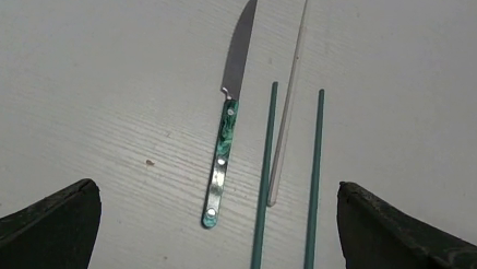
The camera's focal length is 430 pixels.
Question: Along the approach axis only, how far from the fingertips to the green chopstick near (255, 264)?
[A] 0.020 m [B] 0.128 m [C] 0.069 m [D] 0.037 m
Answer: C

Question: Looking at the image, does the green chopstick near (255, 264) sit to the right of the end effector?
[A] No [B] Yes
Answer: B

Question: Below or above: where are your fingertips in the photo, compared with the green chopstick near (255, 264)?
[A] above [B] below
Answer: A

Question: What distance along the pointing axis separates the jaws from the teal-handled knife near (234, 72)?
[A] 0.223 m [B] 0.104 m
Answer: A

